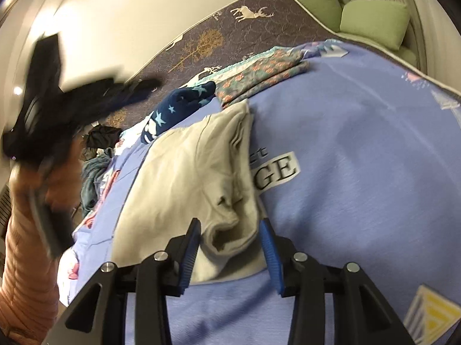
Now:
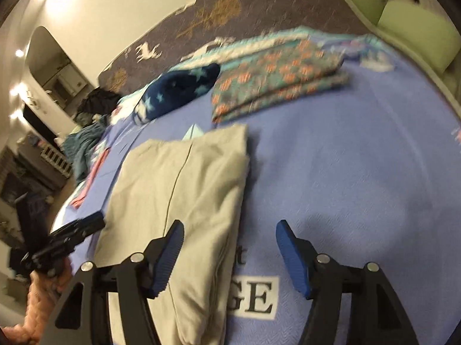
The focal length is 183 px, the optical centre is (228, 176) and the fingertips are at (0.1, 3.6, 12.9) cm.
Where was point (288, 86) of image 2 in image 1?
[270, 76]
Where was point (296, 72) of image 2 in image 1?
[274, 66]
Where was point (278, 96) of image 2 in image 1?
[264, 83]
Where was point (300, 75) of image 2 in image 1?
[276, 67]
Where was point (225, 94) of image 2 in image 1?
[228, 88]
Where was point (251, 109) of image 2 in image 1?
[248, 94]
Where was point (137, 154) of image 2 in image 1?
[162, 139]
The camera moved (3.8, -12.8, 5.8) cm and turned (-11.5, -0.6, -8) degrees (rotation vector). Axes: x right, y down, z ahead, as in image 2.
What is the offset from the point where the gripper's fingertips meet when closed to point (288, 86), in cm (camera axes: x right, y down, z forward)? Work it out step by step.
Same point in image 1: (270, 76)
Lens distortion: too large to triangulate
Estimated depth ≈ 22.2 cm
Right of the camera ≈ 8.3 cm
Down from the camera ≈ -12.5 cm
From the fingertips = (right, down, depth) − fingertips = (8.3, -12.5, 22.2) − (0.1, 3.6, 12.9) = (8.2, -16.1, 9.3) cm
Is that point where the fingertips would close? no
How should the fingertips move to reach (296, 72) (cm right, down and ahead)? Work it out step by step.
Same point in image 1: (274, 66)
Lens distortion: too large to triangulate
Estimated depth ≈ 21.8 cm
Right of the camera ≈ 9.8 cm
Down from the camera ≈ -14.9 cm
From the fingertips = (right, down, depth) − fingertips = (9.8, -14.9, 21.8) − (0.1, 3.6, 12.9) = (9.7, -18.5, 8.9) cm
Is that point where the fingertips would close? no
